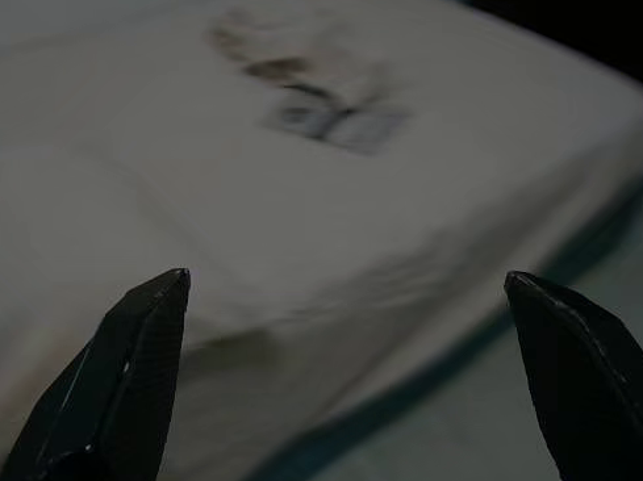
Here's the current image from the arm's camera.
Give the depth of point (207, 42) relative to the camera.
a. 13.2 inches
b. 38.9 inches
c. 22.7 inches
b

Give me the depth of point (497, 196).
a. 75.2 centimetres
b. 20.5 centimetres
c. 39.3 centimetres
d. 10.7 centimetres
a

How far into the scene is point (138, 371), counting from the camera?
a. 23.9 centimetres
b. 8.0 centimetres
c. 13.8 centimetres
b

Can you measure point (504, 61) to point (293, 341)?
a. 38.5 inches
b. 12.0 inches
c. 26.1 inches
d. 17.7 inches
c

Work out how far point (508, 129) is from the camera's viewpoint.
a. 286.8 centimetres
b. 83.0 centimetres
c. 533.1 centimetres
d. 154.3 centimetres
b

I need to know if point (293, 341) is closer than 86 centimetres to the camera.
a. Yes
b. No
a

